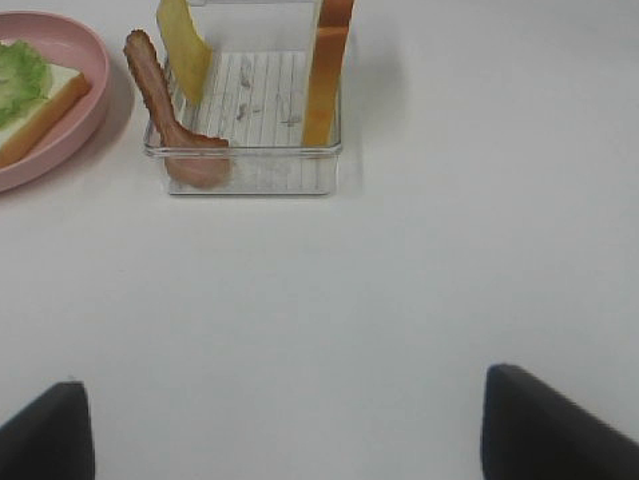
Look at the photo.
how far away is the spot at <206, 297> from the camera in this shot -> From where the picture was taken, the spot at <206, 297> is about 41.4 centimeters away.
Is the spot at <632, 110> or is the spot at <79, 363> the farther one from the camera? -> Between the spot at <632, 110> and the spot at <79, 363>, the more distant from the lens is the spot at <632, 110>.
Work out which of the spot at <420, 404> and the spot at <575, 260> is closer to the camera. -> Of the two, the spot at <420, 404> and the spot at <575, 260>, the one nearest the camera is the spot at <420, 404>.
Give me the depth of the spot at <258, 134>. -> From the look of it, the spot at <258, 134> is 51.1 centimeters from the camera.
